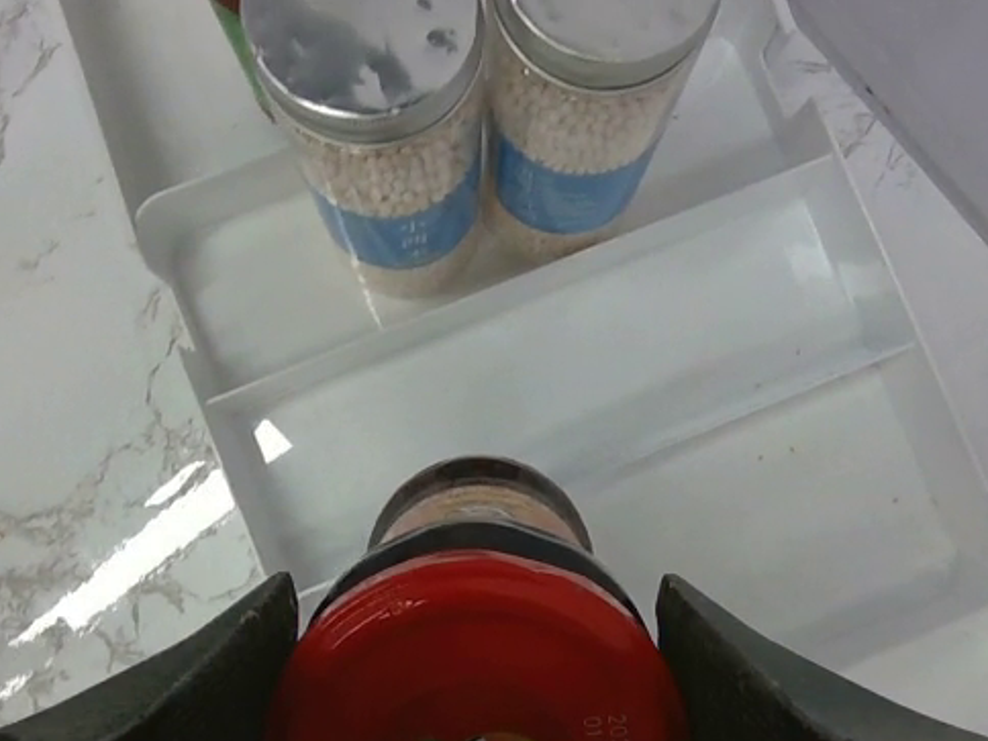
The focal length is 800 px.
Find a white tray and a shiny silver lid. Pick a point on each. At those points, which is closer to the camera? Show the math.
White tray: at (719, 376), depth ≈ 33.4 cm
Shiny silver lid: at (364, 64), depth ≈ 18.5 cm
Compare the depths: 18.5 < 33.4
Answer: shiny silver lid
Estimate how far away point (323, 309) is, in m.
0.333
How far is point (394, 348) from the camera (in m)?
0.329
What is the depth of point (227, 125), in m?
0.338
